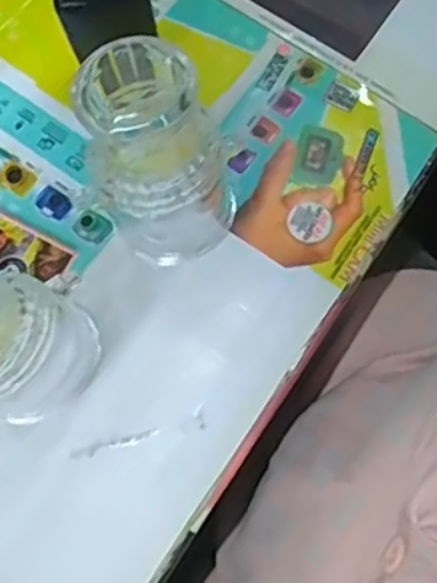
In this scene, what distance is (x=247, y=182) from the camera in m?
0.474

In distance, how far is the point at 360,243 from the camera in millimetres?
461

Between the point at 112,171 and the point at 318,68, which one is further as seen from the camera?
the point at 318,68

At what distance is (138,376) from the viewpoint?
0.460 metres

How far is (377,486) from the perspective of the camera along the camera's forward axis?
0.395 metres

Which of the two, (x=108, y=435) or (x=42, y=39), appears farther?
(x=42, y=39)

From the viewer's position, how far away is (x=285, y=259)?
1.516ft

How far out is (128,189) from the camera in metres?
0.349

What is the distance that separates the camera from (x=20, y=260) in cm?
47.0

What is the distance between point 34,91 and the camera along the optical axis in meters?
0.491

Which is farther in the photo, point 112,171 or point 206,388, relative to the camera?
point 206,388

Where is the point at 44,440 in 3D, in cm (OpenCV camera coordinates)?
(-10.2, 8.6, 44.5)

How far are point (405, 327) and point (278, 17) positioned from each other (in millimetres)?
255

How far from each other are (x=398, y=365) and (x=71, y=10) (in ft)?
1.104

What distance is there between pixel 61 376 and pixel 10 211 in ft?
0.376

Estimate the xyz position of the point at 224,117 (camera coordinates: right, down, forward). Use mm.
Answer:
(4, -122, 487)

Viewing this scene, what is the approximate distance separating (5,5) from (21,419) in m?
0.294

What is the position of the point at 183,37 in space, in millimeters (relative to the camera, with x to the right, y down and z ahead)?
(-26, -183, 499)

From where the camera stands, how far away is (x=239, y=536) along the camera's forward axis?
512 mm

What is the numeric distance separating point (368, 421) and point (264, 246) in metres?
0.131

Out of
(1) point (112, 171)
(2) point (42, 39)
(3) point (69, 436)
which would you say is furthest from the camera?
(2) point (42, 39)

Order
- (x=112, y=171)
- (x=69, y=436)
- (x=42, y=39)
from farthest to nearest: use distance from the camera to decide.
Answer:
1. (x=42, y=39)
2. (x=69, y=436)
3. (x=112, y=171)

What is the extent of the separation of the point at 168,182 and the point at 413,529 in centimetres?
19.1
